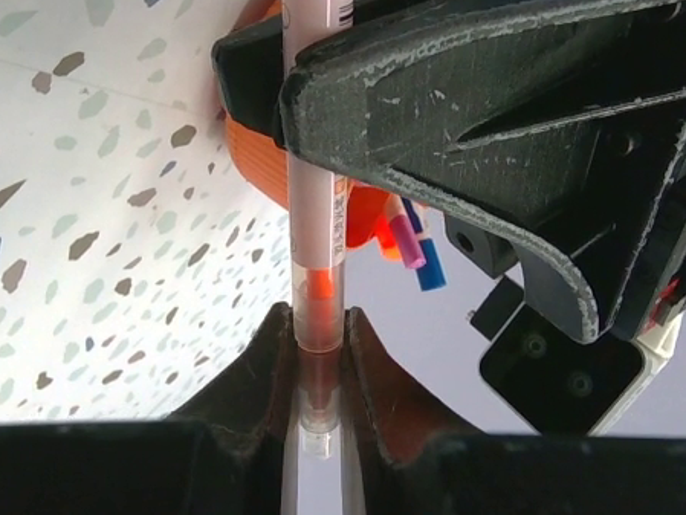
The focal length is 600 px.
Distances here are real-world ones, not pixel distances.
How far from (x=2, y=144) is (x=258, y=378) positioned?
0.19 m

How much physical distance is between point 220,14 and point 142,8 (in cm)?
5.0

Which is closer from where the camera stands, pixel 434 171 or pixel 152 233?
pixel 434 171

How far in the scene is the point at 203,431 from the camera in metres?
0.04

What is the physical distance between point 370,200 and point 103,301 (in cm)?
17.2

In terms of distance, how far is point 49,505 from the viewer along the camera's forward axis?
3.1 centimetres

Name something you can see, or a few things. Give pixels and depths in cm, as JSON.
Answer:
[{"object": "organiser", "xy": [255, 152], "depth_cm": 30.3}, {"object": "pen", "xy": [317, 216], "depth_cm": 9.9}]

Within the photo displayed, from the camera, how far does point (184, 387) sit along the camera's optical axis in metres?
0.60

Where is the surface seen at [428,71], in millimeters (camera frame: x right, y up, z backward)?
(13, 28, -89)

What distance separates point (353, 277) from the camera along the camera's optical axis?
74.6cm

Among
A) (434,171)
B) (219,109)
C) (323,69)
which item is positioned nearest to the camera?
(323,69)

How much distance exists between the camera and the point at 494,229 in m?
0.12

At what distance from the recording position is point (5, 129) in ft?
0.72

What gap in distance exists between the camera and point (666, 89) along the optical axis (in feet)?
0.36

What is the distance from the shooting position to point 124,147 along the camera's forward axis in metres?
0.28

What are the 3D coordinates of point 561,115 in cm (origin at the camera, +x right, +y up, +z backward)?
(3.9, 2.6, -10.8)

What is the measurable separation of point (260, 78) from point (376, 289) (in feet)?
2.15

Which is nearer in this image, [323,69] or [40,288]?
[323,69]
